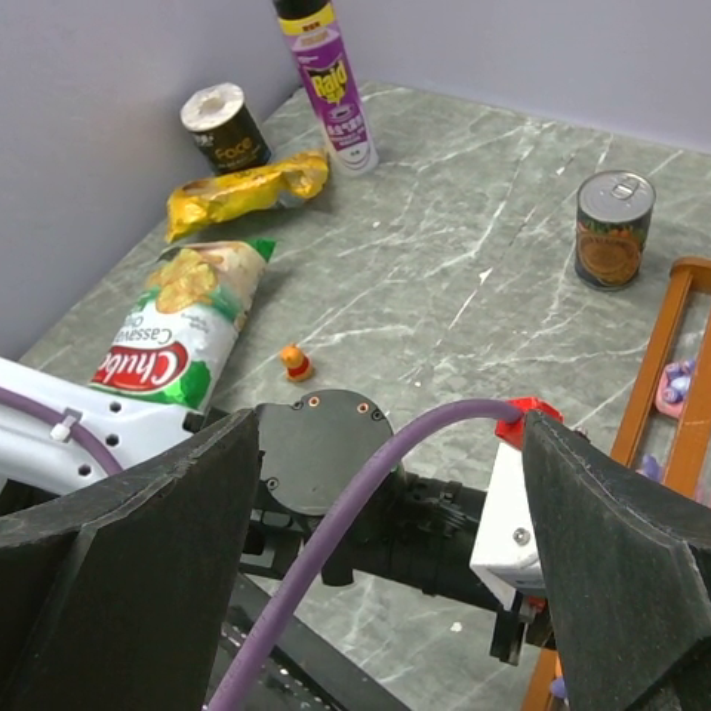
Does the can at x=613, y=227 have a width larger than 9 cm?
Answer:
no
Range to the green bag at x=184, y=319? Report lengths in cm. Round it. Leave out the unit.
Answer:
64
Along whichever side is longest, how long is the can at x=613, y=227? Report lengths in cm. Round it. Leave out the unit.
Answer:
12
